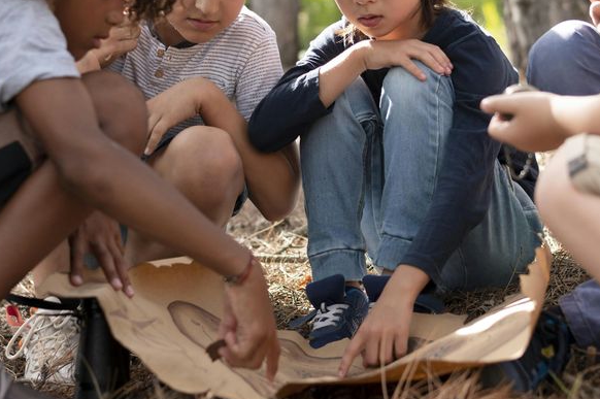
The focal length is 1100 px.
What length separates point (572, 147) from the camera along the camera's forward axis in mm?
1927

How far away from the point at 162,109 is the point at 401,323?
86cm

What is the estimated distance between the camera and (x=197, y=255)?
2133 mm

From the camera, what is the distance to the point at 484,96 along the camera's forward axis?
2639 mm

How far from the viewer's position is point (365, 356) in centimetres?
239

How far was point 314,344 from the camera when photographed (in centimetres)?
264

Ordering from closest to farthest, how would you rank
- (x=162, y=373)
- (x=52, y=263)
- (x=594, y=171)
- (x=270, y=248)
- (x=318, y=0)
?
(x=594, y=171) < (x=162, y=373) < (x=52, y=263) < (x=270, y=248) < (x=318, y=0)

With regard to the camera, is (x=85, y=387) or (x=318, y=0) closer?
(x=85, y=387)

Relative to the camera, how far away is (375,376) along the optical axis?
2.25 meters

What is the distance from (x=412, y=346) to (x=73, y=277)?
0.77m

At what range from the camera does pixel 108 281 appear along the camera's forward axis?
2.47m

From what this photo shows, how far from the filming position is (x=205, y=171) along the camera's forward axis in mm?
2701

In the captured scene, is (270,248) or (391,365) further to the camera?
(270,248)

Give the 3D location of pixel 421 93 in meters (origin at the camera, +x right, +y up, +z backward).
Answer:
(0.29, 0.25, -2.63)

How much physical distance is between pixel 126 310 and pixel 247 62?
0.91 metres

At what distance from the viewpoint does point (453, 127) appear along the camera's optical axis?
103 inches

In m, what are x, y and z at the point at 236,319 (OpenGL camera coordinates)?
(-0.13, -0.24, -2.22)

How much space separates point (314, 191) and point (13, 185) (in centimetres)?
87

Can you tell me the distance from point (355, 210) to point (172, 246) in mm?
765

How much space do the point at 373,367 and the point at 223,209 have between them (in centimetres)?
64

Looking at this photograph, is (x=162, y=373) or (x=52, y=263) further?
(x=52, y=263)

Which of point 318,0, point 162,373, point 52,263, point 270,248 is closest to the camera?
point 162,373

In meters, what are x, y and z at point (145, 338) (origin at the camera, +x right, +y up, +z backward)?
(-0.32, -0.29, -2.36)
